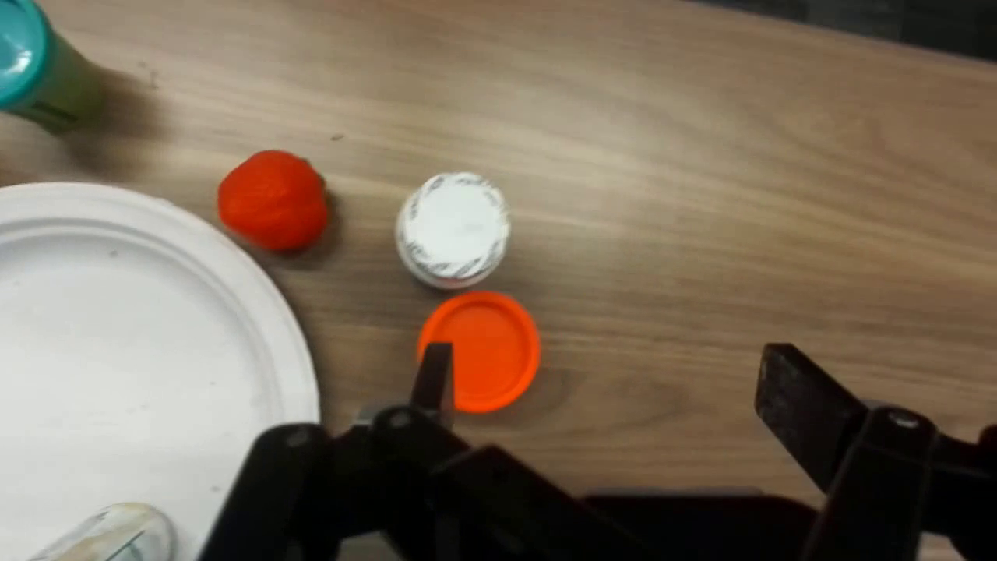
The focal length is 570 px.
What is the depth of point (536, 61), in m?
0.300
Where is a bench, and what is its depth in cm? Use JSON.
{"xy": [702, 256], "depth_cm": 31.2}
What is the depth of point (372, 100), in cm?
28.9
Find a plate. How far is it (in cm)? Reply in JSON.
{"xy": [289, 358], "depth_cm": 26.3}
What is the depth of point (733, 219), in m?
0.314
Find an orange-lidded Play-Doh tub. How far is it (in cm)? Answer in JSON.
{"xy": [499, 351], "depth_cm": 24.5}
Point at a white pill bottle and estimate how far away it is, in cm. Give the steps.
Location: (455, 229)
Edges: (415, 191), (493, 270)
Span in pixels = sqrt((493 - 415)**2 + (270 - 191)**2) = 111 px
True span ~ 4.0 cm
Depth = focal length * true span / span in pixels = 570 * 4.0 / 111 = 20.5 cm
